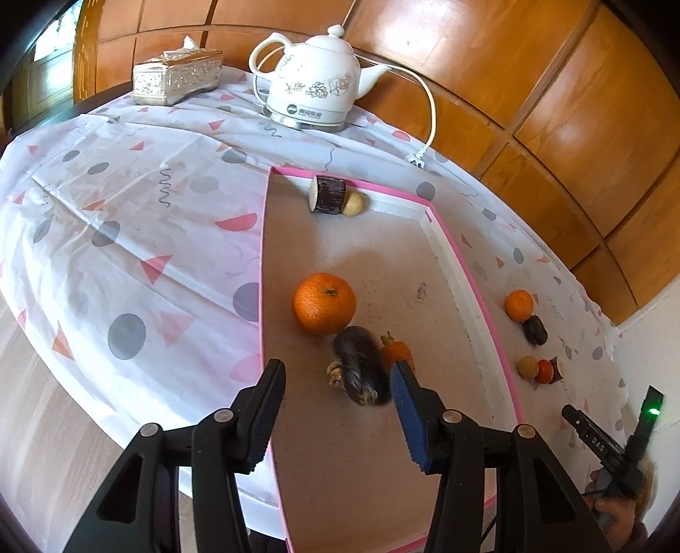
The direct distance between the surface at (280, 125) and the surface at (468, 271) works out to 0.328m.
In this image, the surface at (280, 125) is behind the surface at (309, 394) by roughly 0.174m.
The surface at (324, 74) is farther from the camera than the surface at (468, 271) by 0.054m.
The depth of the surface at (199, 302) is 0.155m.
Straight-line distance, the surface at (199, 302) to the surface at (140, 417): 0.087m.
